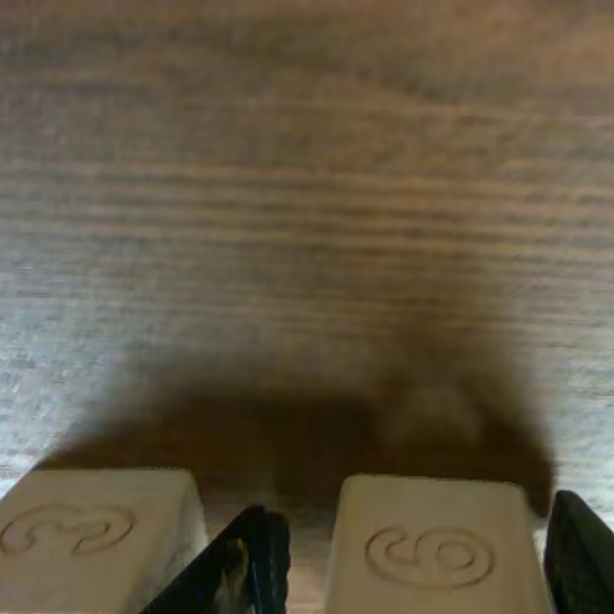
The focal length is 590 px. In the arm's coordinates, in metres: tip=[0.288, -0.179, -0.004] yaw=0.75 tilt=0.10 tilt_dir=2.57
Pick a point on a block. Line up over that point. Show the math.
Block: pixel (436, 591)
Going straight down, the gripper lands at: (391, 511)
Gap right in the image: about 0.007 m
Gap up in the image: about 0.006 m (as if seen from straight overhead; perspective puts the point's pixel below the landing spot)
Image right, in the arm's axes = (cos(yaw), sin(yaw)) = (cos(0.75), sin(0.75)) = (0.732, 0.682)
Image up, in the arm's axes = (-sin(yaw), cos(yaw)) = (-0.682, 0.732)
Move = gap right * image right + gap up * image up = 0.007 * (0.732, 0.682) + 0.006 * (-0.682, 0.732) = (0.001, 0.009) m
Goal = tip + move = (0.288, -0.179) + (0.001, 0.009) = (0.289, -0.170) m
Distance to move = sqrt(0.001^2 + 0.009^2) = 0.009 m
Lined up already (within 0.02 m)? 0.009 < 0.02, so yes
